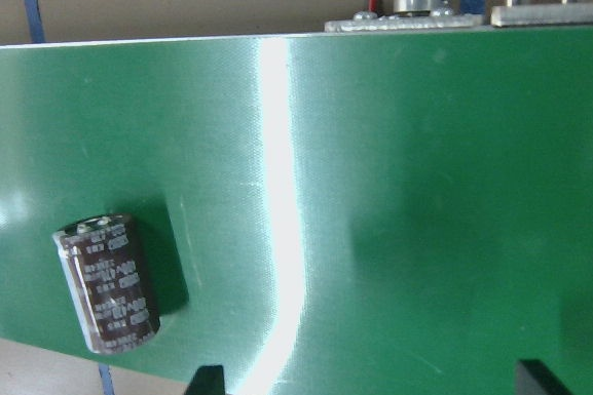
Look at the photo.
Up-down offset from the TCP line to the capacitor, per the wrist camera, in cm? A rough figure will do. The capacitor is 3 centimeters up.
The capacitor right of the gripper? no
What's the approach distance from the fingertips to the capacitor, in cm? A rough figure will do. The capacitor is 3 centimeters ahead.
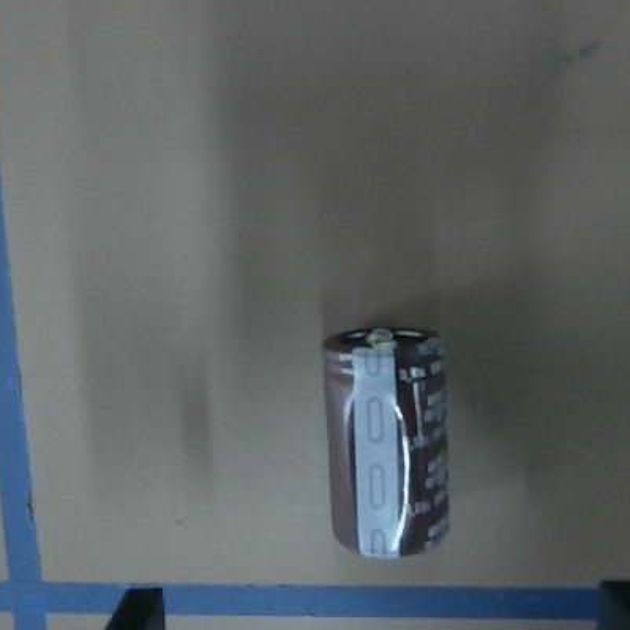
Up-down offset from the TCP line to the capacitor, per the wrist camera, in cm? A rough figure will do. The capacitor is 4 centimeters up.
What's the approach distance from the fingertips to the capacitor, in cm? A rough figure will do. The capacitor is 1 centimeter ahead.
